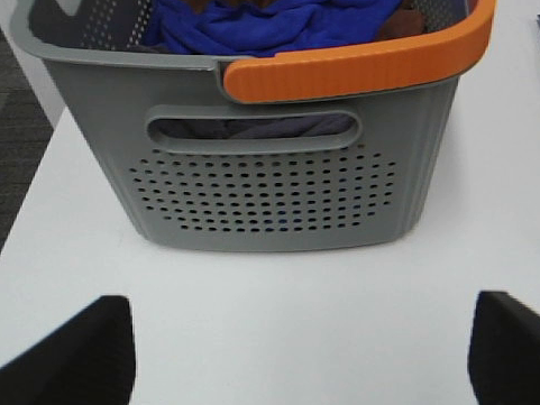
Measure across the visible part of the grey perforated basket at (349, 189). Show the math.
Actual size ≈ 28.4 cm
Edges: (16, 12), (417, 216)
Size in pixels = √((417 − 16)² + (216 − 12)²) = 450 px
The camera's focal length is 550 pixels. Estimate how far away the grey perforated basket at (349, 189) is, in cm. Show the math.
Distance = focal length × actual size / size in pixels = 550 × 28.4 / 450 = 34.7 cm
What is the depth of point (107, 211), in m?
0.459
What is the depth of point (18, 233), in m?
0.449
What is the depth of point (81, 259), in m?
0.429
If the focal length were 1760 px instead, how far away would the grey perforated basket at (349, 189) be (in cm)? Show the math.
Distance = focal length × actual size / size in pixels = 1760 × 28.4 / 450 = 111.1 cm
